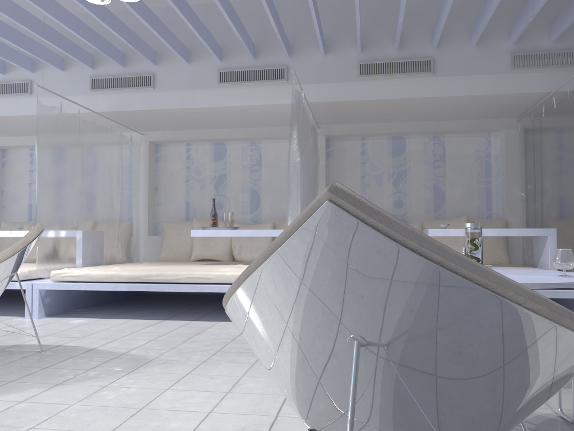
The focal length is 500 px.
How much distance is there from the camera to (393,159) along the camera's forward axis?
591cm

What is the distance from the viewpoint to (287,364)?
1090mm

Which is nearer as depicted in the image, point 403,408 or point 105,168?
point 403,408

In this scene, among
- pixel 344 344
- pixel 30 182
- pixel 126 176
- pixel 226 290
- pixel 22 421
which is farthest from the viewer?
pixel 30 182

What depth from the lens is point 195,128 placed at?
604cm

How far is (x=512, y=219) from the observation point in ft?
18.0

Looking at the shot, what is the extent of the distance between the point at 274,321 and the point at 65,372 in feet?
6.16

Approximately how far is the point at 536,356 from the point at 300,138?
322 cm

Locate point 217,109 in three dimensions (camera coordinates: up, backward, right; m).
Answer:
(1.10, -5.15, -0.72)

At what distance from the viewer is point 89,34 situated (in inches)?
179

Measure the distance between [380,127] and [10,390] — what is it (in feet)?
15.1

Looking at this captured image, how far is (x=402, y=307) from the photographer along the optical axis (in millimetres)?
868

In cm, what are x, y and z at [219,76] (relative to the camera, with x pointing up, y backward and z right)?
(140, -502, -68)

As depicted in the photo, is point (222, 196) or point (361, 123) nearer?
point (361, 123)

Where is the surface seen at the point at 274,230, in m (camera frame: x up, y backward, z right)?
(-0.14, -4.65, -0.11)

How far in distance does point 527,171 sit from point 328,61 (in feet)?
7.75

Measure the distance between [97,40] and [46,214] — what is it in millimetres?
1705

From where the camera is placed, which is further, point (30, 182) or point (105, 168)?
point (30, 182)

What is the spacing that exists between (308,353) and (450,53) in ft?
14.3

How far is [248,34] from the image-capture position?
469 centimetres

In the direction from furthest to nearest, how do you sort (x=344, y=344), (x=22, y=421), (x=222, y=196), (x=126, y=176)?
(x=222, y=196) > (x=126, y=176) > (x=22, y=421) > (x=344, y=344)

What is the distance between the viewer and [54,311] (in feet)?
14.2

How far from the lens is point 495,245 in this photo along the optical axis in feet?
17.5
